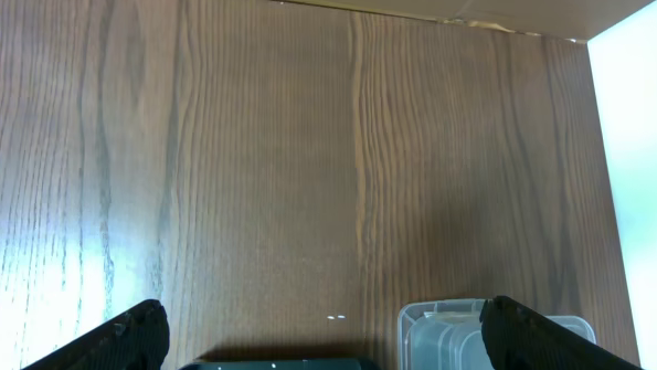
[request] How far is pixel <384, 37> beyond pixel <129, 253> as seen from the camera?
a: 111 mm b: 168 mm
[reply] a
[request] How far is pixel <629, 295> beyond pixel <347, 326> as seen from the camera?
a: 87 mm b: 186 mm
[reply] a
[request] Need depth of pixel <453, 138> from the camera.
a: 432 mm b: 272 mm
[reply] a
